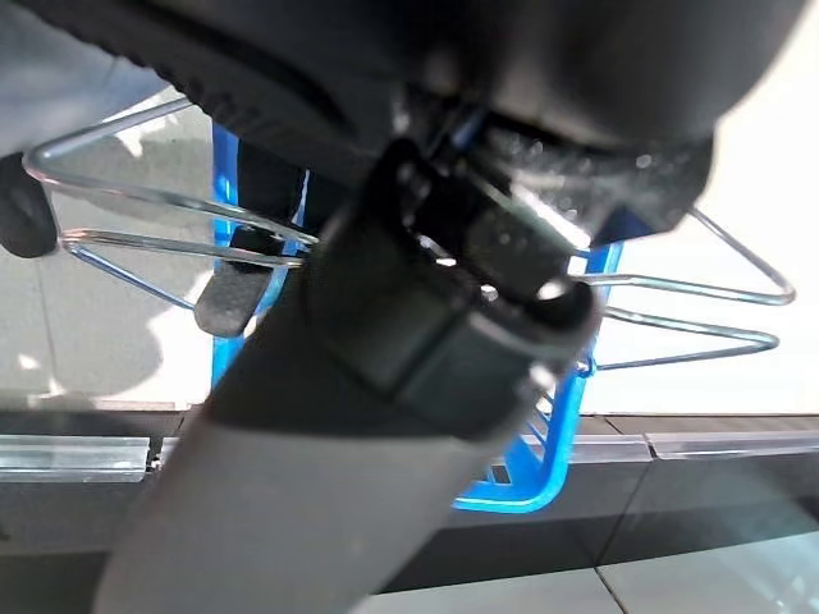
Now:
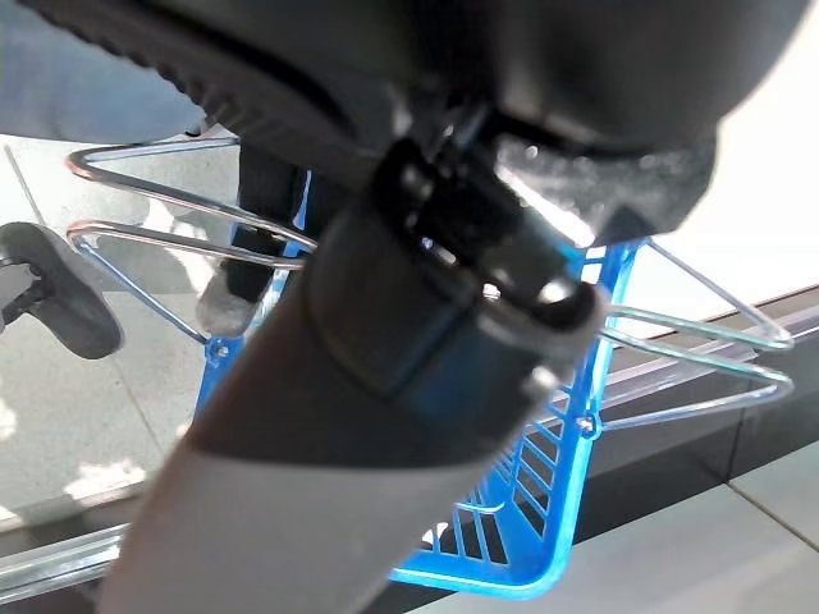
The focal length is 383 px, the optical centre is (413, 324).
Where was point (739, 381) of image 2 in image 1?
[630, 477]
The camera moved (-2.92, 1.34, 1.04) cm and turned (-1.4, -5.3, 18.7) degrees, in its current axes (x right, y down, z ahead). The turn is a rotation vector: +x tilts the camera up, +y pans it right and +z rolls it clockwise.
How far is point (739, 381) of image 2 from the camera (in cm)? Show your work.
In image 1: (630, 477)
Lens distortion: small
With the camera's turn undone = (630, 477) rotated by (1.4, 5.3, -18.7) degrees = (717, 388)
Parallax in x = 717 - 739 = -22 px
Pixels from centre = 717 - 413 = 304 px
Depth = (focal length × move right - pixels from centre × move ahead) / parallax = (383 × (-2.92) - 304 × 1.04) / (-22) = (-1118.36 - 316.16) / (-22) = -1434.52 / (-22) = 65.2 cm
